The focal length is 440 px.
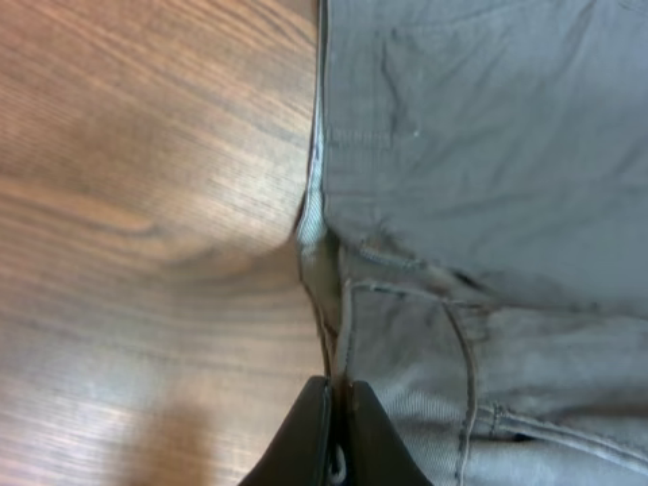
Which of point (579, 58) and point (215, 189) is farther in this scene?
point (579, 58)

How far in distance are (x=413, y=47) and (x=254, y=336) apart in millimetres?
234

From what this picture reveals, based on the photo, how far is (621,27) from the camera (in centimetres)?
35.9

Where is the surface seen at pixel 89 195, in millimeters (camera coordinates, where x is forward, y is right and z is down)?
(268, -141, -29)

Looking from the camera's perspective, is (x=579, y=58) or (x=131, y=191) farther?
(x=579, y=58)

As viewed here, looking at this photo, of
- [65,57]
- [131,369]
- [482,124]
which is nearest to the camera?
[65,57]

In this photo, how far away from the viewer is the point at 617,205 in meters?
0.38

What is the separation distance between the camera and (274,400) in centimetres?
31.7

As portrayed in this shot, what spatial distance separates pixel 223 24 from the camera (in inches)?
10.88

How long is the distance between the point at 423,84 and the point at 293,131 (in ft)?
0.34

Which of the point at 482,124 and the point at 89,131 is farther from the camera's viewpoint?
the point at 482,124

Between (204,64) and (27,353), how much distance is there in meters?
0.21

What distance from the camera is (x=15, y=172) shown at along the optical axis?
0.842 ft

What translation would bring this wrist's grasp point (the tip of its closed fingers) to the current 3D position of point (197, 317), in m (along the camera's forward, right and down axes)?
(0.200, -0.086, 0.016)

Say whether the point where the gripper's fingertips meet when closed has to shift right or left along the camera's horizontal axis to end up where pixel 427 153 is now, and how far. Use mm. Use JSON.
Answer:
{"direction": "right", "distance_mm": 74}

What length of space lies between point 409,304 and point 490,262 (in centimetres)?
8.0

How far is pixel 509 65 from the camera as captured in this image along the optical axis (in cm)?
33.4

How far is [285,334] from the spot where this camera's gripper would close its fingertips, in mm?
222

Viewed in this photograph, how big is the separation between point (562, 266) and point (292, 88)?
0.27 meters

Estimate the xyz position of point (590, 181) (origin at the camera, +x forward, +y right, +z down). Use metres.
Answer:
(0.368, 0.230, -0.053)

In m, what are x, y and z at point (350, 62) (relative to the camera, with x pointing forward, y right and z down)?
(0.301, 0.018, -0.124)

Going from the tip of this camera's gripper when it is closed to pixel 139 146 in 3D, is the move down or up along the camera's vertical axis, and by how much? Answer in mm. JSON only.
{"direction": "up", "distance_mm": 93}

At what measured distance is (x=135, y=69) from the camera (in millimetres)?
267

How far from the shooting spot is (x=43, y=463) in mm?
280

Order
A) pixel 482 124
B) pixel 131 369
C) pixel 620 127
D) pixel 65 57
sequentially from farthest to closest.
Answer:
pixel 620 127
pixel 482 124
pixel 131 369
pixel 65 57

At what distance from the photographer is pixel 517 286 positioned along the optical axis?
0.36 metres

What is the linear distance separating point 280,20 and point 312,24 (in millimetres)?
22
